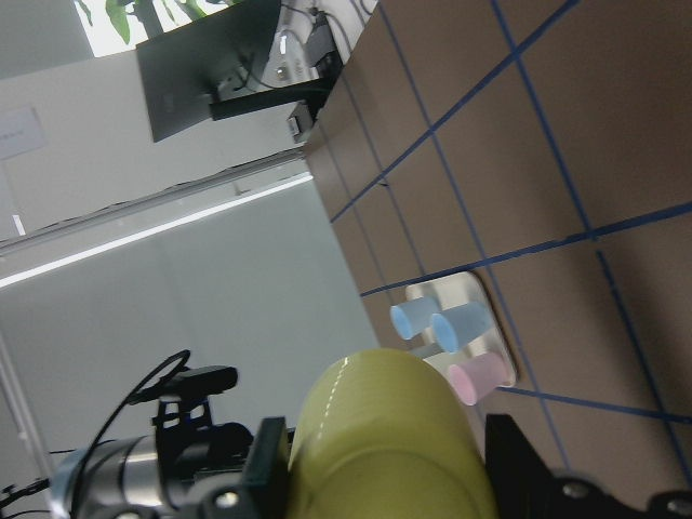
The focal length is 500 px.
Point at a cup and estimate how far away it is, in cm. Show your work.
Position in the image: (409, 316)
Edge pixels: (394, 325), (439, 309)
Size in pixels = √((439 - 394)² + (325 - 309)²) = 48 px
Physical size ≈ 10.3 cm
Distance from the camera = focal length × physical size / size in pixels = 500 × 10.3 / 48 = 107.3 cm
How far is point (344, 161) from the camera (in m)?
1.25
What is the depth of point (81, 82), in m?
2.54
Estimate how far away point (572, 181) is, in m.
0.61
